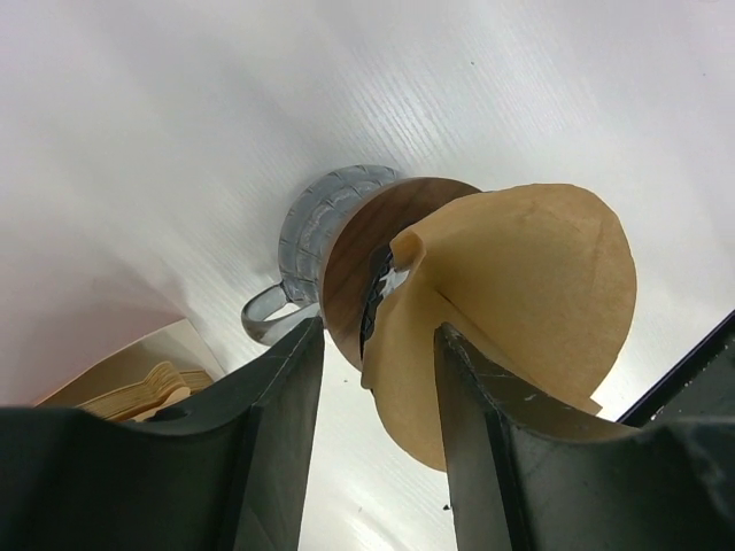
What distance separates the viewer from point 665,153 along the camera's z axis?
35.8 cm

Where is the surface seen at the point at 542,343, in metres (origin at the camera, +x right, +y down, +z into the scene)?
(0.062, 0.025, 0.164)

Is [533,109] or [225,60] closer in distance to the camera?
[225,60]

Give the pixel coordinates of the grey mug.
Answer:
(324, 219)

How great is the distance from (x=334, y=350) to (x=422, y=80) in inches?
7.43

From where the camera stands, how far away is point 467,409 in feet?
0.303

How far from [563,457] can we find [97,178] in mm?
274

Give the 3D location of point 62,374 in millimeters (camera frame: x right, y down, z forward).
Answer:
(-186, 59, 265)

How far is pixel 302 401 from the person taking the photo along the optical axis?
0.115 m

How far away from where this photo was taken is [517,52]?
0.987ft

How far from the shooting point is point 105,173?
0.246 meters

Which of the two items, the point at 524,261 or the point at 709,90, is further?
the point at 709,90

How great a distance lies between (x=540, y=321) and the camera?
163 millimetres

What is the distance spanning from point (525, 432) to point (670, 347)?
1.447 feet

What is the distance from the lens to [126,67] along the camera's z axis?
0.777 ft

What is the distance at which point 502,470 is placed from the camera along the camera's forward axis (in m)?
0.067

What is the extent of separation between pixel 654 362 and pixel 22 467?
1.586 feet

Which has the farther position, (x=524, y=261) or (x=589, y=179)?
(x=589, y=179)
